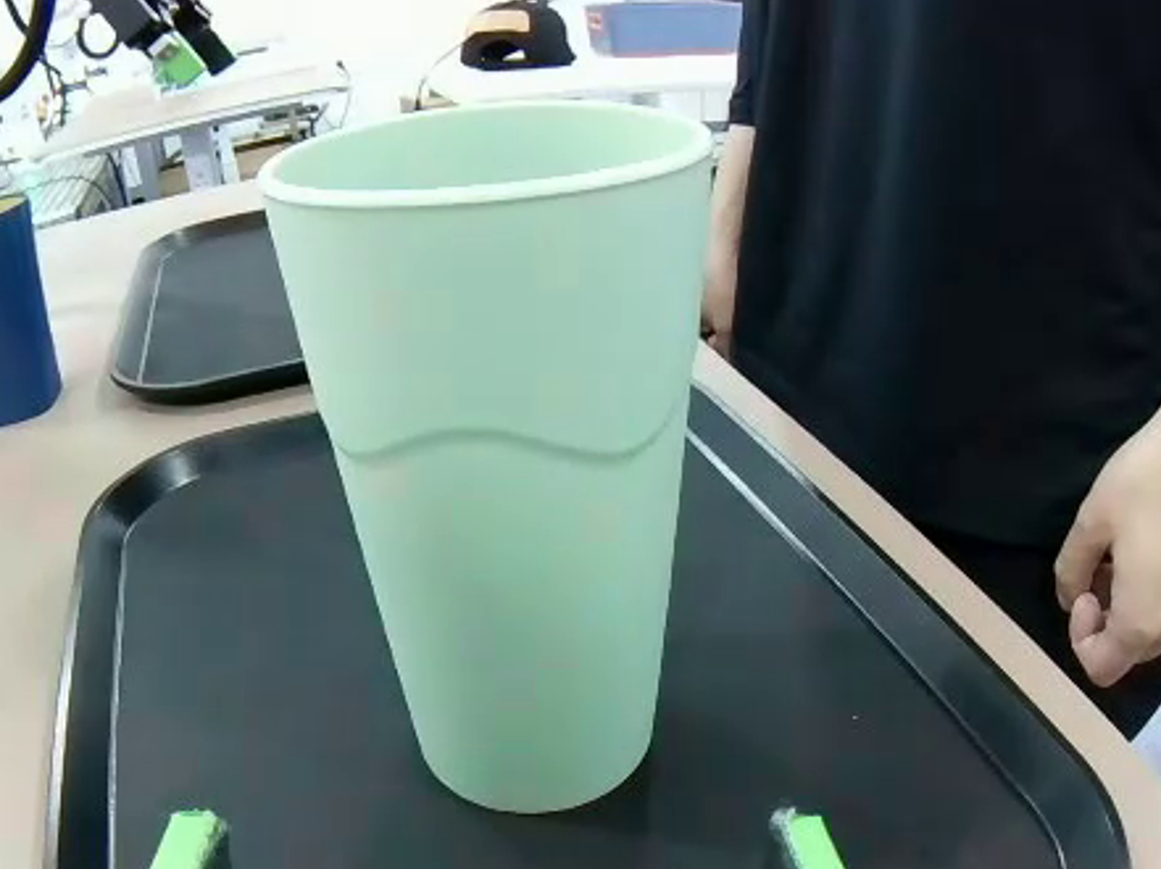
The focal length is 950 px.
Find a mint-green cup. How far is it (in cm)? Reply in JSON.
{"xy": [490, 264], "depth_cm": 14.8}
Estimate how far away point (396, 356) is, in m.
0.162
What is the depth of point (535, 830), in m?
0.241
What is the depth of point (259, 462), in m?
0.410
